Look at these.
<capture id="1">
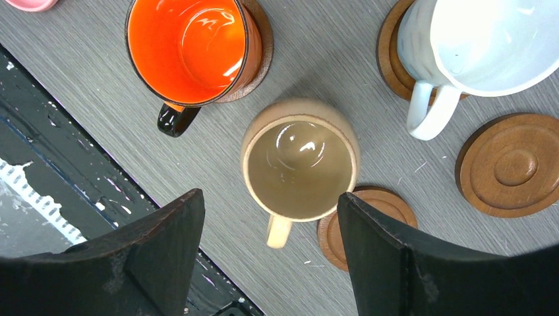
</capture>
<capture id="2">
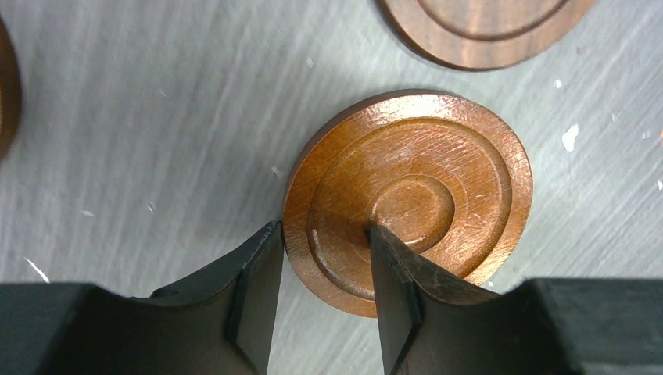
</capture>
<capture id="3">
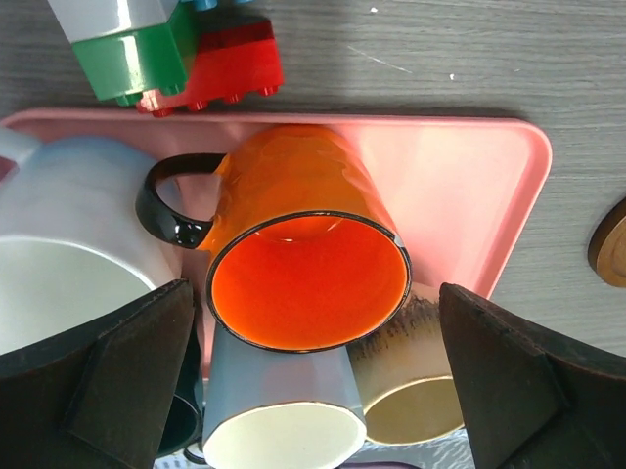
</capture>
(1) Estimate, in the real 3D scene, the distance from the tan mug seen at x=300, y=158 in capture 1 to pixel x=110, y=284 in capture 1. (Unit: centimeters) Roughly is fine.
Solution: Estimated: 24 cm.
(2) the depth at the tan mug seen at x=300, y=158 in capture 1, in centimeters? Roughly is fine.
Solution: Maybe 30 cm.
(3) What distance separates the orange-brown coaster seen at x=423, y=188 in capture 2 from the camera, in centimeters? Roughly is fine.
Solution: I'd say 14 cm.
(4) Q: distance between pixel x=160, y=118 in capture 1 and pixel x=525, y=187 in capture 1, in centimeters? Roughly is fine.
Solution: Roughly 36 cm.
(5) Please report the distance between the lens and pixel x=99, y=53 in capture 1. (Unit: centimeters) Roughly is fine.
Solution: 29 cm from the camera.
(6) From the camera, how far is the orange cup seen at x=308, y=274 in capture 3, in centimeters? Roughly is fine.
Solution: 24 cm from the camera.
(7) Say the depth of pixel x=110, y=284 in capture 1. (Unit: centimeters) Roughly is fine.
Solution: I'd estimate 6 cm.
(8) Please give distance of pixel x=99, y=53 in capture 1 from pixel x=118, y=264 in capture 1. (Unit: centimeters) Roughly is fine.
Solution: 30 cm
